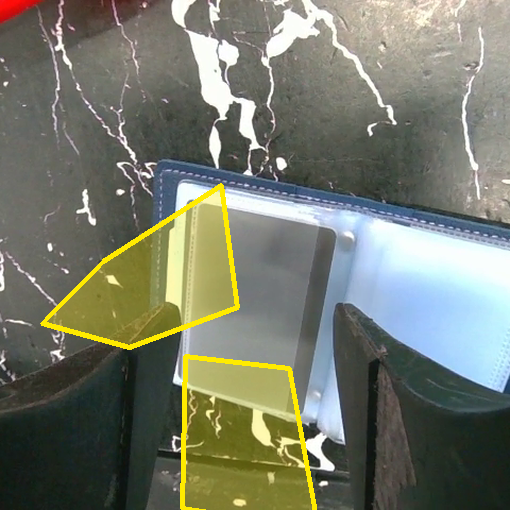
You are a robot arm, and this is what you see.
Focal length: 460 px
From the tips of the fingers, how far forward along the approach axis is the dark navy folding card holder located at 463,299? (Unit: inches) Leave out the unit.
0.4

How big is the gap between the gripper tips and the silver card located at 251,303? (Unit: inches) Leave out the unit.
1.4

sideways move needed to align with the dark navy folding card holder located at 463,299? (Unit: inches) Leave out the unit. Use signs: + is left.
-2.9

